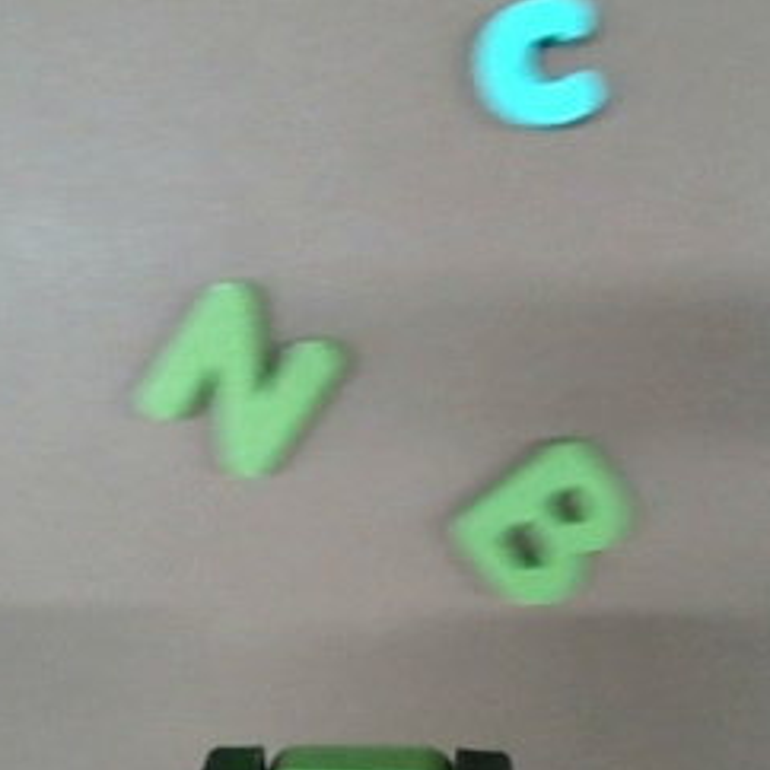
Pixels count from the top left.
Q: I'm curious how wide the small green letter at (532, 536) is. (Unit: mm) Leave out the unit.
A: 24
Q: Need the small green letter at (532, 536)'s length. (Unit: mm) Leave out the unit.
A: 34
